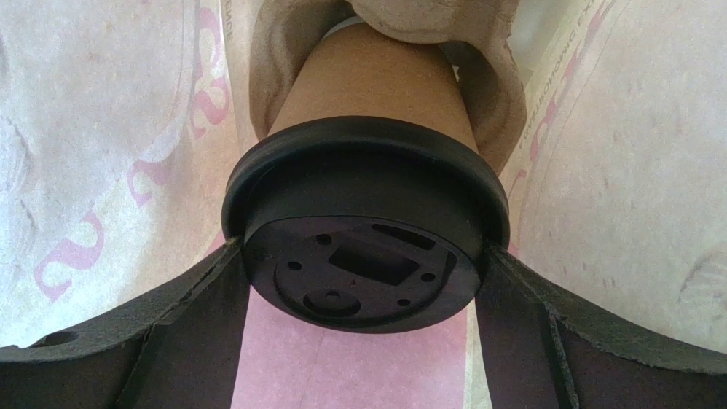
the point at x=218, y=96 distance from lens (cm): 25.8
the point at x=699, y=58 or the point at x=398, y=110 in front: point at x=398, y=110
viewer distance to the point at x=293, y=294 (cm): 14.9
